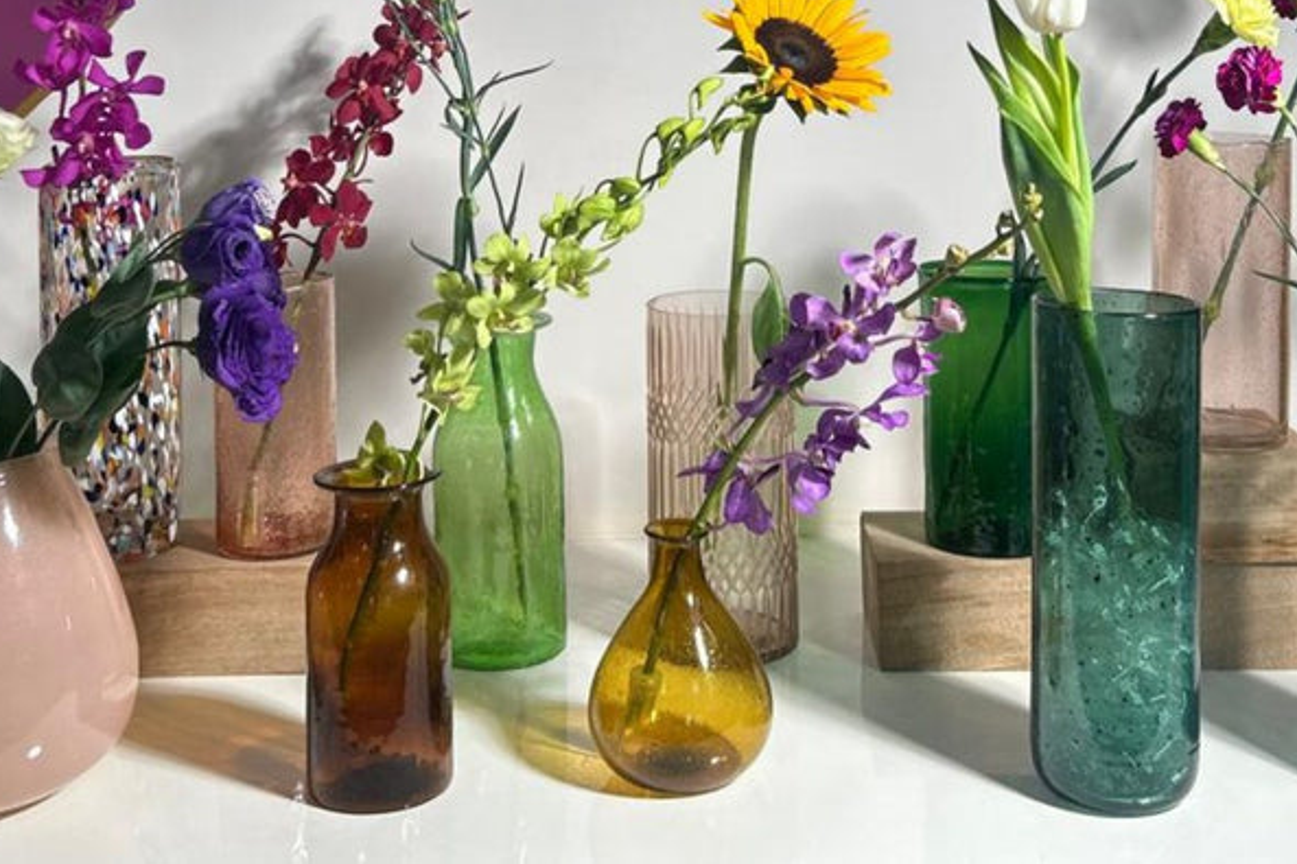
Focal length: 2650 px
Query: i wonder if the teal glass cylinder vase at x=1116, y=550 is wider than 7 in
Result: Nope
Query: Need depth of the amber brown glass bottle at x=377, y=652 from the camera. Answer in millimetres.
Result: Maybe 1302 mm.
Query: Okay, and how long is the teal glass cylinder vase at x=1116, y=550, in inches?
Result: 10.1 in or so.
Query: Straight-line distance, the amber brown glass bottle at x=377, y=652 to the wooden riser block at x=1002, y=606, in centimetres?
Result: ~37.9 cm
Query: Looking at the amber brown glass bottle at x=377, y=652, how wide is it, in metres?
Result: The amber brown glass bottle at x=377, y=652: about 0.069 m.
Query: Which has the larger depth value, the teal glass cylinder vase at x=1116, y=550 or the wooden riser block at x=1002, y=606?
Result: Farther: the wooden riser block
